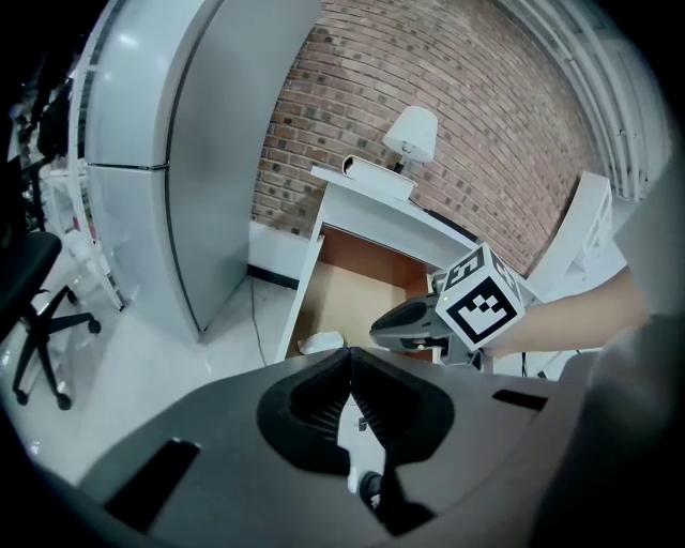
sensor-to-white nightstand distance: 37.5 centimetres.
